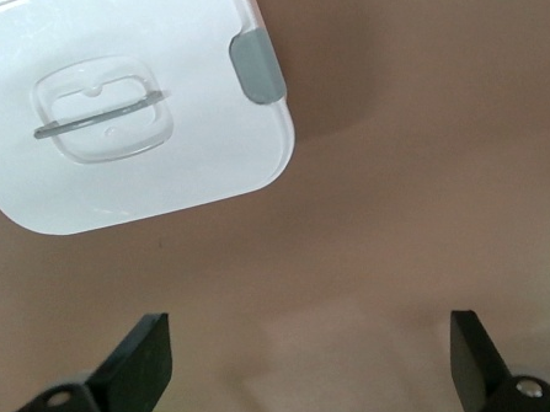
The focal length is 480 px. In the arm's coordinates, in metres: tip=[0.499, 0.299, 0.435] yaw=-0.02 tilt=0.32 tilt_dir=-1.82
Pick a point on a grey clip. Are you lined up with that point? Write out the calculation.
Grey clip: at (51, 129)
Spot straight below the gripper: (357, 41)
Offset right in the image ≈ -0.284 m
Offset up in the image ≈ -0.048 m
Image right, in the arm's axes = (cos(yaw), sin(yaw)) = (cos(-0.02), sin(-0.02)) = (1.000, -0.020)
Image up, in the arm's axes = (-sin(yaw), cos(yaw)) = (0.020, 1.000)
Move = offset right × image right + offset up × image up = -0.284 × (1.000, -0.020) + (-0.048) × (0.020, 1.000) = (-0.285, -0.042) m
Target = tip + move = (0.499, 0.299) + (-0.285, -0.042) = (0.214, 0.257) m
Distance to move = √((-0.285)² + (-0.042)²) = 0.288 m
Lined up (within 0.02 m)? 0.288 ≥ 0.02, so no
